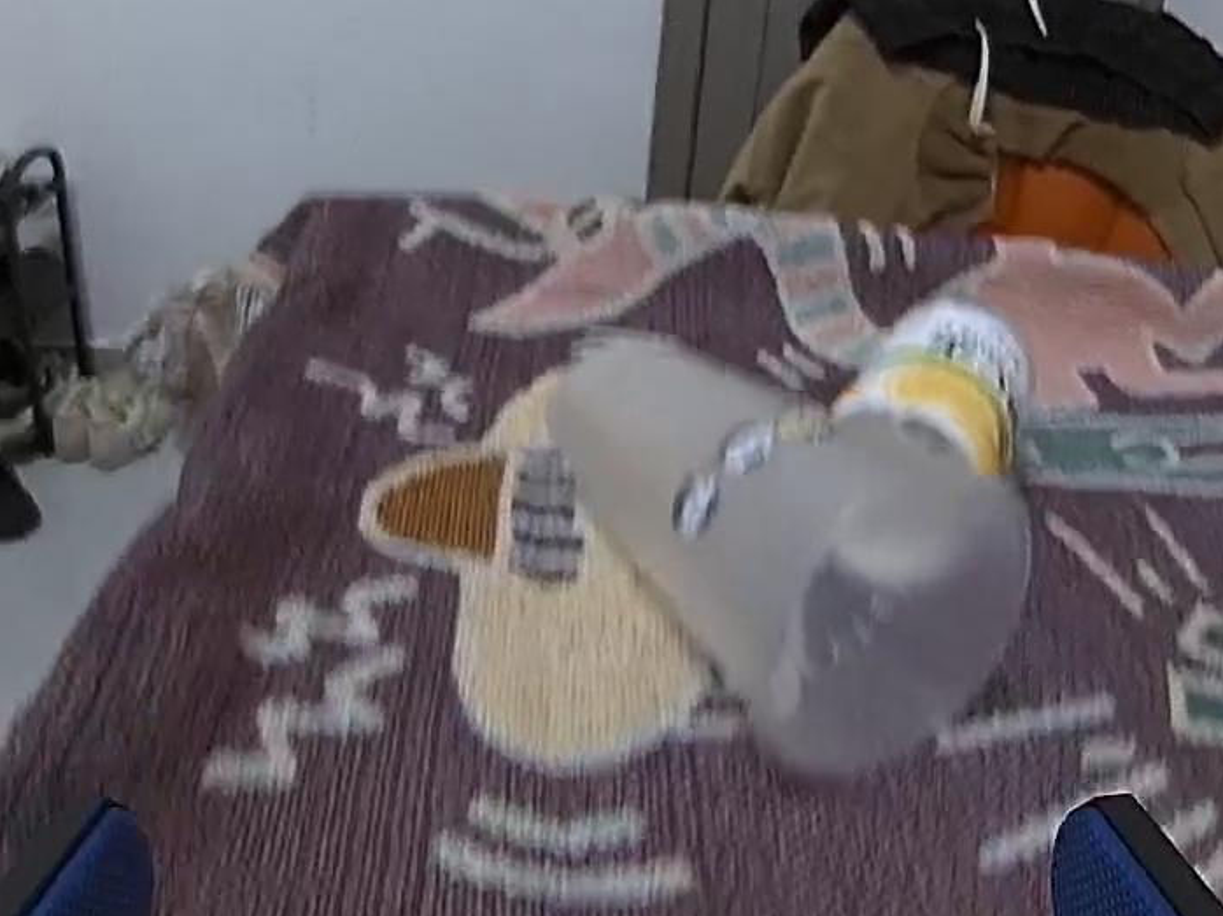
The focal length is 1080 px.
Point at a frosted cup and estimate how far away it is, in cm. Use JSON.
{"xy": [843, 570], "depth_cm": 23.5}
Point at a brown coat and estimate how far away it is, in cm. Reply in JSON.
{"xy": [882, 142], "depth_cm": 104.5}
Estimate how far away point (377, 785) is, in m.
0.26
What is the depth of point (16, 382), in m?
1.69
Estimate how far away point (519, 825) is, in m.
0.25
